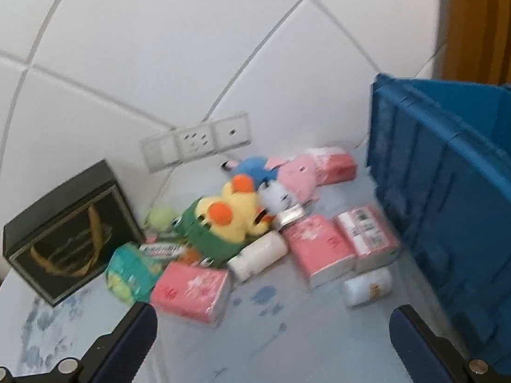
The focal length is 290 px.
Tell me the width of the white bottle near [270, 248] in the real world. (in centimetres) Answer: 5.0 cm.
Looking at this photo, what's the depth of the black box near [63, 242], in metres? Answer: 0.432 m.
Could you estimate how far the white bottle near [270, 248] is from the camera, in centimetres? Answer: 50.4 cm.
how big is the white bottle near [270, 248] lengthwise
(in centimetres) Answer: 10.7 cm.
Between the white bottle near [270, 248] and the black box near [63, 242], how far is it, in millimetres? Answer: 394 mm.
